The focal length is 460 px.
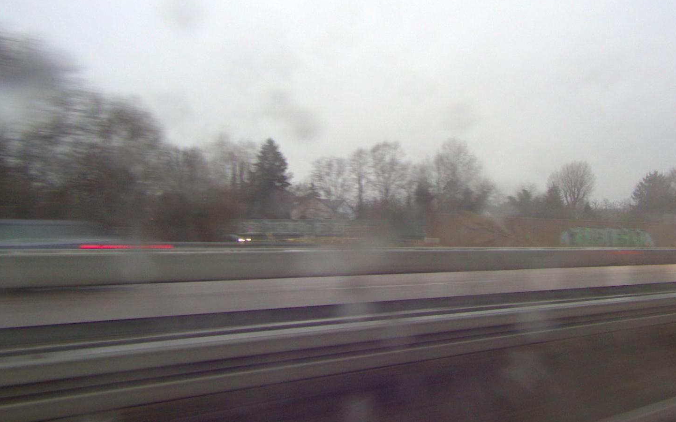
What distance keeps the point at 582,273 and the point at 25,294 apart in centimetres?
506

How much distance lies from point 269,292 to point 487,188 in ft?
258

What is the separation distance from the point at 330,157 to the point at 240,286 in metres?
73.8

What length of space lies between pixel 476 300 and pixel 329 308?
5.05 ft

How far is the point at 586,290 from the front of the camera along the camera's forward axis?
16.5ft

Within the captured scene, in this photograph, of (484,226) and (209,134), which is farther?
(484,226)

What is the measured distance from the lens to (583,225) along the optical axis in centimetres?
4777

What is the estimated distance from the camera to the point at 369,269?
138 inches

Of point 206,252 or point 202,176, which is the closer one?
point 206,252

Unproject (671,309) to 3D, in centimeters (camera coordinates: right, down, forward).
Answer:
(386, 110, 517)

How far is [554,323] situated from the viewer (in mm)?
4222

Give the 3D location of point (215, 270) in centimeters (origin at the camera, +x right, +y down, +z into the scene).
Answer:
(-78, 37, 295)

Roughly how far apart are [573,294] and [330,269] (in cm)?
321

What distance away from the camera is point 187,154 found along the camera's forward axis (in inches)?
1451

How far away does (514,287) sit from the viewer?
5045 millimetres

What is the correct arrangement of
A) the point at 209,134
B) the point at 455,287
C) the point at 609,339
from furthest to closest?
the point at 209,134, the point at 609,339, the point at 455,287

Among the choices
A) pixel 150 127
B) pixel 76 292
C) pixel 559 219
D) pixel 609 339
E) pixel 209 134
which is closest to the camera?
pixel 76 292

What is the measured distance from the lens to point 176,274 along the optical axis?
2.84m

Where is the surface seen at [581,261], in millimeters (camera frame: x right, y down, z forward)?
(2574, 512, 4778)

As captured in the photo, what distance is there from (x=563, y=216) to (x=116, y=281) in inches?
1982

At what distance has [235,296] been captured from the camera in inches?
119

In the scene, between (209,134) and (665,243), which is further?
(209,134)

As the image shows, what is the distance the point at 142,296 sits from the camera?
2718 millimetres
